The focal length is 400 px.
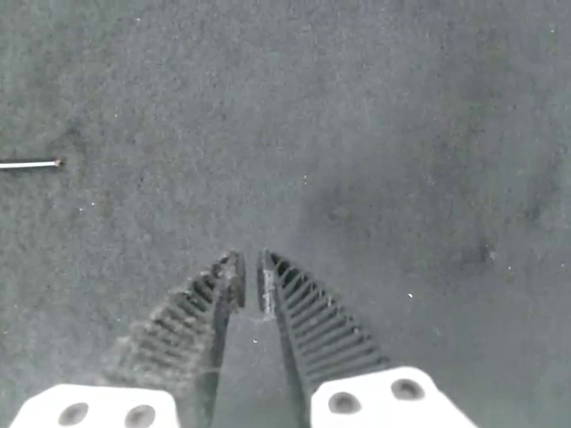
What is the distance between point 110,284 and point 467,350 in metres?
0.178

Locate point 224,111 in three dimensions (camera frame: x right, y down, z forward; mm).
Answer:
(-31, -47, 181)

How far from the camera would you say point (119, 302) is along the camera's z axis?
17.8 centimetres

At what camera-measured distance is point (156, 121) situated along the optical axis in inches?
6.96

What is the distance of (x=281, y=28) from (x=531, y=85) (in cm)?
12.9

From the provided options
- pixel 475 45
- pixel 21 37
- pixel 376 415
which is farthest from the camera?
pixel 475 45

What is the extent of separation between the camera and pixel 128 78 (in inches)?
6.85

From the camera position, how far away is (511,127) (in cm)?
20.5

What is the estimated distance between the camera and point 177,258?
0.181 m

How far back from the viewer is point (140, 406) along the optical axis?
0.072 metres

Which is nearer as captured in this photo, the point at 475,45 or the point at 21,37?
the point at 21,37

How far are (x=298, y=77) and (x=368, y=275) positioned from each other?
100mm

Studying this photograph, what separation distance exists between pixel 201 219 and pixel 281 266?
0.246 ft

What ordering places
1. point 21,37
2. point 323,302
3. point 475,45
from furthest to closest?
point 475,45
point 21,37
point 323,302

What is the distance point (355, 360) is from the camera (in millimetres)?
86

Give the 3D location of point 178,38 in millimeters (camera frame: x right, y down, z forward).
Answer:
(-50, -77, 177)

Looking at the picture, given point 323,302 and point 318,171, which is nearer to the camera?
point 323,302

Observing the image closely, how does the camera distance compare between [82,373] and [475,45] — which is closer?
[82,373]

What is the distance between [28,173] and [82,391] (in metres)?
0.130

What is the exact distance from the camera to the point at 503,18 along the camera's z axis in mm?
201

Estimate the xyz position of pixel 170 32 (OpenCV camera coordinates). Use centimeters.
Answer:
(-5.4, -7.9, 17.6)

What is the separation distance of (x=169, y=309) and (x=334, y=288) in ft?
0.359

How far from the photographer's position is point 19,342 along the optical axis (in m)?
0.172
